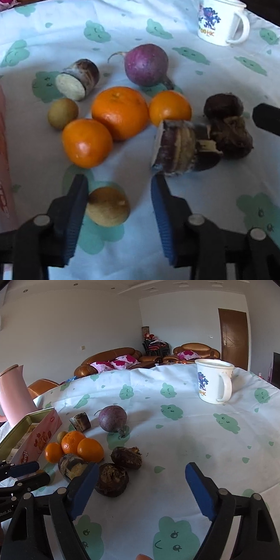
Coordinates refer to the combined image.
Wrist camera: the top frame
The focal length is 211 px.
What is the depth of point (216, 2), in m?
0.302
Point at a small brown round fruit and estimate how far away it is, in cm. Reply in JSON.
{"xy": [108, 206], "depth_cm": 11.6}
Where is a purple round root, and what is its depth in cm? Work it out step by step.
Location: (148, 65)
Edges: (141, 44), (152, 87)
Span in the image = √((152 - 141)² + (87 - 44)²) = 44 px
True span ≈ 4.8 cm
Distance from the camera = focal length × true span / span in the image = 211 × 4.8 / 44 = 23.0 cm
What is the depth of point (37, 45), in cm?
31.0
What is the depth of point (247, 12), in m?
0.427
